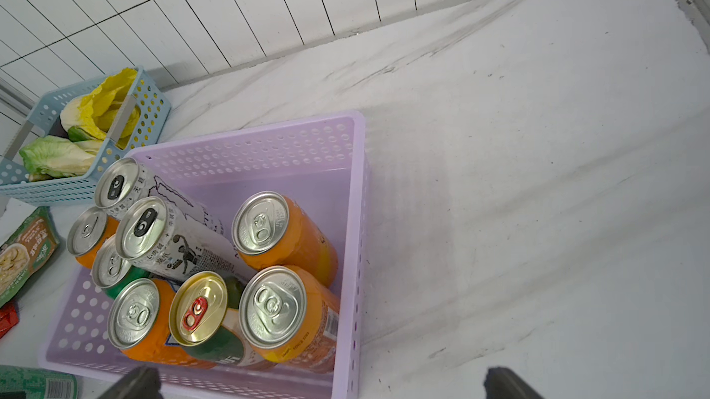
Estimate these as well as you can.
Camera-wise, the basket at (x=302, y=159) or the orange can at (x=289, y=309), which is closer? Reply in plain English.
Depth-wise, of the basket at (x=302, y=159) and the orange can at (x=289, y=309), the nearer is the orange can.

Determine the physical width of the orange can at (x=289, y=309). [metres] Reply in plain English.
The orange can at (x=289, y=309) measures 0.073 m across.

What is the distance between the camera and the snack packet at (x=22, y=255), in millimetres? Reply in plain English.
The snack packet at (x=22, y=255) has a depth from the camera of 573 mm.

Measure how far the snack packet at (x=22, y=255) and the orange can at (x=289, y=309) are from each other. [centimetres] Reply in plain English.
The segment joining the snack packet at (x=22, y=255) and the orange can at (x=289, y=309) has a length of 59.1 cm.

